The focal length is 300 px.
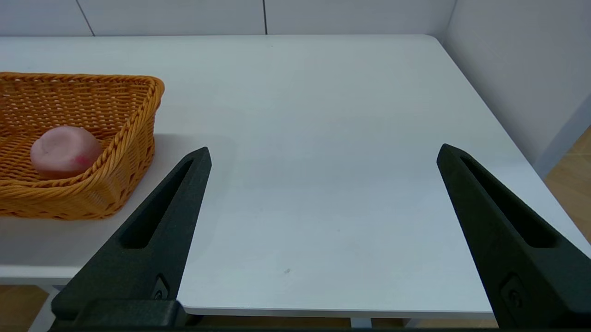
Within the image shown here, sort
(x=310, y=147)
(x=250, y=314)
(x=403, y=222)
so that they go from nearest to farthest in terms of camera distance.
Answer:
(x=250, y=314), (x=403, y=222), (x=310, y=147)

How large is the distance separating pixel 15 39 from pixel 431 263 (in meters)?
0.907

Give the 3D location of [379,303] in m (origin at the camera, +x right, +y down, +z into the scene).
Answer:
(0.063, 0.102, 0.224)

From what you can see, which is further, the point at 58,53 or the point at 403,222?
the point at 58,53

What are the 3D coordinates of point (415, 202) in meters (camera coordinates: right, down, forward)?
(0.118, 0.034, 0.294)

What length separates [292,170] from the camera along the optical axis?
0.332 m

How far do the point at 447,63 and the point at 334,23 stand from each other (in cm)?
23.7

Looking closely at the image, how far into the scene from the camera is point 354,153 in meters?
0.349

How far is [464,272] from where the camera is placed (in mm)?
240

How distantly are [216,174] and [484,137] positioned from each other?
0.325 metres

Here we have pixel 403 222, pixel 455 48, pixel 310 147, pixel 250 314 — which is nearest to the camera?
pixel 250 314

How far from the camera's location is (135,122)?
0.957 feet

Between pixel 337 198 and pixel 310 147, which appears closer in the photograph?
pixel 337 198

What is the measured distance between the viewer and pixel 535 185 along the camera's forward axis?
0.307 metres

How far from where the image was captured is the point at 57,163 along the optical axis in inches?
12.05

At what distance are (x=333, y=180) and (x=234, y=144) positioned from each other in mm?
133

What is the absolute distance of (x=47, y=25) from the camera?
2.092ft

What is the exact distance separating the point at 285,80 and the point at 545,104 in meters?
0.347

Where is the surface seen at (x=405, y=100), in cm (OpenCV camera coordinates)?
(15.8, -9.7, 42.9)

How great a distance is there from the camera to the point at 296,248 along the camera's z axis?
10.28 inches

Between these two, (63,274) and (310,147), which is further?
(310,147)

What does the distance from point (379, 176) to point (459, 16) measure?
1.453ft

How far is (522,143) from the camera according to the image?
0.385 m
